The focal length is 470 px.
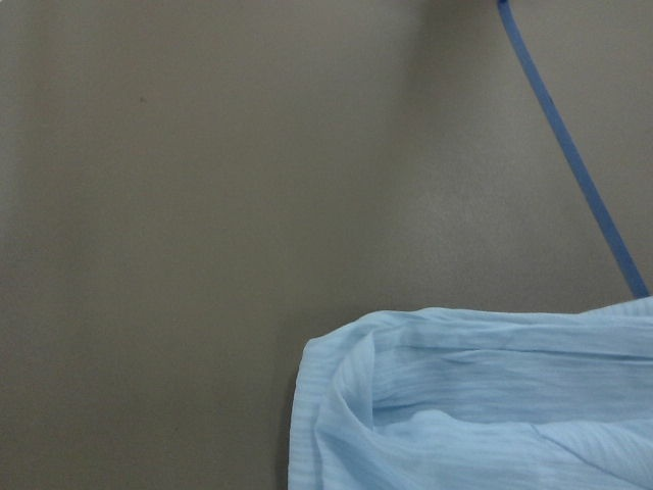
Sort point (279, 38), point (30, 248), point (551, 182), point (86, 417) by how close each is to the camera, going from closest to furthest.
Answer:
point (86, 417) → point (30, 248) → point (551, 182) → point (279, 38)

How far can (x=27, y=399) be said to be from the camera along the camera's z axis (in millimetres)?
240

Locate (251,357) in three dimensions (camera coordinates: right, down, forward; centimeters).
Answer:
(-4.0, 5.9, 25.3)

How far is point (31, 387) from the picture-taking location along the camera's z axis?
0.243 metres

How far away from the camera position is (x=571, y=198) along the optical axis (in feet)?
0.983

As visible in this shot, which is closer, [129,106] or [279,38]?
[129,106]

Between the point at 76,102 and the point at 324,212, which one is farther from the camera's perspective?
the point at 76,102

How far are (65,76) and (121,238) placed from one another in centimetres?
14.2

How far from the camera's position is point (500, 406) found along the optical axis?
0.241m

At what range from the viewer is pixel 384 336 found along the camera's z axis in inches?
10.12

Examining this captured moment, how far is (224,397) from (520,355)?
0.157m

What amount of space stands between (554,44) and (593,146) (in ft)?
0.312

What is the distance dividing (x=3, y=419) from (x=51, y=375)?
0.029 meters

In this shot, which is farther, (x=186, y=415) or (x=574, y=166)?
(x=574, y=166)

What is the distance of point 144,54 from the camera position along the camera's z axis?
34.5 centimetres

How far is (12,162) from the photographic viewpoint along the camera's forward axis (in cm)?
30.2

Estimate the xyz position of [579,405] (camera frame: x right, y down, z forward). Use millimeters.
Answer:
(128, 81, 241)

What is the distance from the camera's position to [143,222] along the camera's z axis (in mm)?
286

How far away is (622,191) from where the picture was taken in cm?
30.3

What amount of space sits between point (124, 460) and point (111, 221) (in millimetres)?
136

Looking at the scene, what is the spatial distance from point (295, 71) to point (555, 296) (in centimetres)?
22.8

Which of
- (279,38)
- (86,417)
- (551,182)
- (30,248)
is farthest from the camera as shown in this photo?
(279,38)

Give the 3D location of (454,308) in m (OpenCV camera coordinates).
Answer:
(0.071, 0.034, 0.266)
